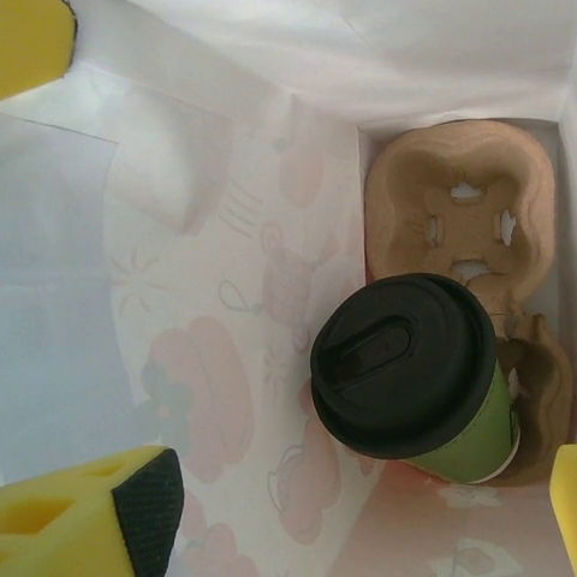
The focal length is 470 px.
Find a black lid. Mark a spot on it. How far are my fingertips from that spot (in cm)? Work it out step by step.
Where the fingertips would meet: at (363, 468), depth ≈ 9.3 cm
Black lid: at (404, 357), depth ≈ 20.2 cm
Forward = object depth − fingertip depth = 20.2 − 9.3 = 10.9 cm
Right of the fingertips ≈ 1.9 cm
Down from the fingertips ≈ -0.7 cm
Total distance = √(forward² + right² + down²) = √(10.9² + 1.9² + (-0.7)²) = 11.1 cm
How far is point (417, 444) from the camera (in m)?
0.196
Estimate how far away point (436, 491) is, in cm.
27.0
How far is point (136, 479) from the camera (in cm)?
7.7
